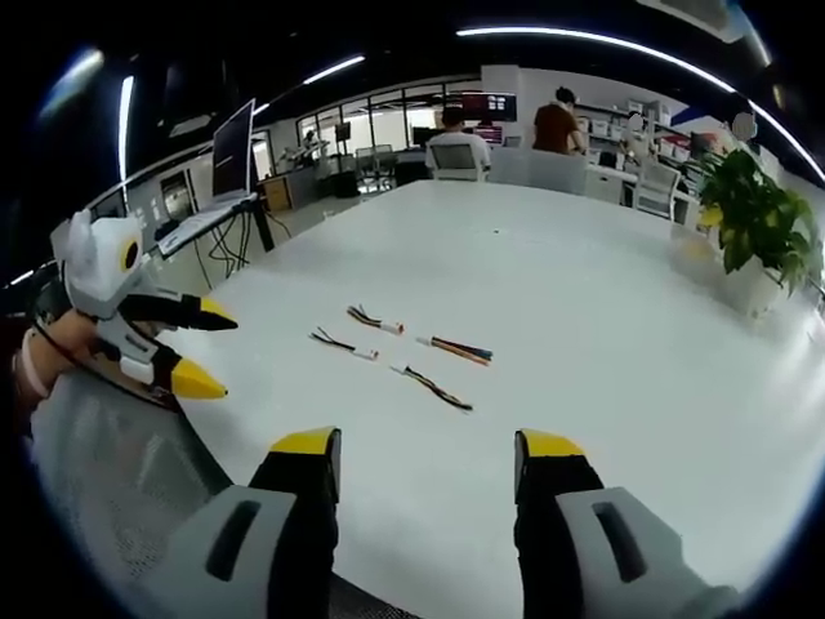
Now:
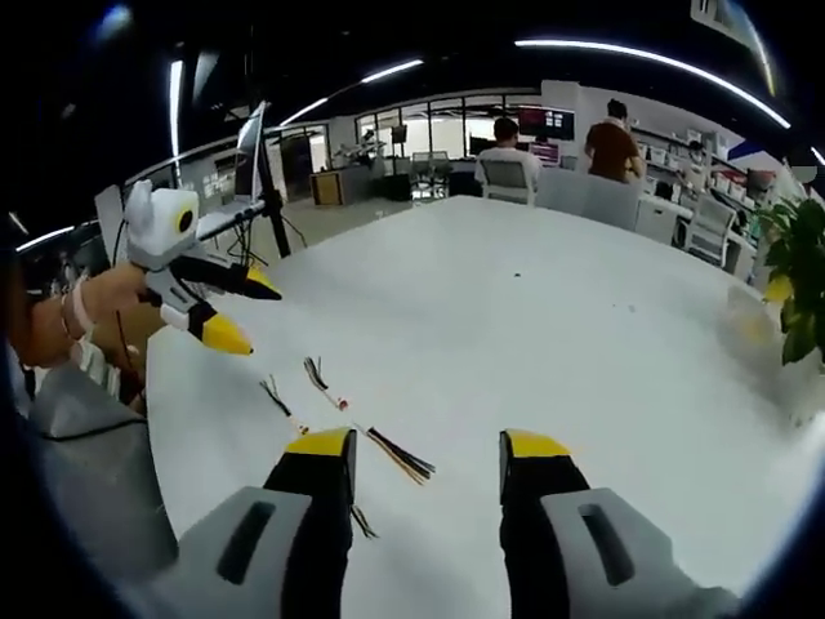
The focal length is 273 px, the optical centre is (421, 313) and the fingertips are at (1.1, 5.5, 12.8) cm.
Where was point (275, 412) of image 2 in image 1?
[336, 351]
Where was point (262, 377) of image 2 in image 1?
[310, 330]
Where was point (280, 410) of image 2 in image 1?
[341, 348]
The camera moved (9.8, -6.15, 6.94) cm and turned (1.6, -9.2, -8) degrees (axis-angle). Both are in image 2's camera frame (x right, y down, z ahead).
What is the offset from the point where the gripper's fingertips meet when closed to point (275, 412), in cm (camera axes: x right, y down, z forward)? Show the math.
Same point in image 1: (336, 351)
Lens distortion: too large to triangulate
Estimated depth: about 24.1 cm
Right of the camera: about -15.3 cm
Down from the camera: about 10.3 cm
From the fingertips = (right, down, depth) - fingertips = (-15.3, 10.3, 24.1) - (1.1, 5.5, 12.8) = (-16.4, 4.8, 11.3) cm
Between the fingers? no
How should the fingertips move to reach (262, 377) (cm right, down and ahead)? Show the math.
Same point in image 1: (310, 330)
Lens distortion: too large to triangulate
Estimated depth: about 28.2 cm
Right of the camera: about -19.3 cm
Down from the camera: about 7.7 cm
From the fingertips = (right, down, depth) - fingertips = (-19.3, 7.7, 28.2) - (1.1, 5.5, 12.8) = (-20.4, 2.2, 15.4) cm
Between the fingers? no
